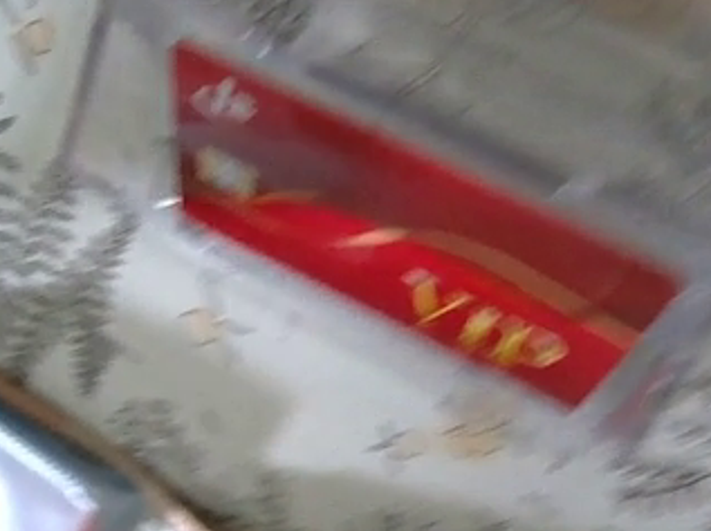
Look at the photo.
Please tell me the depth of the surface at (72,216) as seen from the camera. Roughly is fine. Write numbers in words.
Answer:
twenty centimetres
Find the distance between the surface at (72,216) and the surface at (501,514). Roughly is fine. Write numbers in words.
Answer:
eleven centimetres
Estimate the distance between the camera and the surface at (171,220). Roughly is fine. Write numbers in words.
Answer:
nineteen centimetres
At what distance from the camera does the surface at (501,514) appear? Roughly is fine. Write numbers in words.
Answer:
eighteen centimetres
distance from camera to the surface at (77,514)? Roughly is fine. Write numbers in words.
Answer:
nineteen centimetres
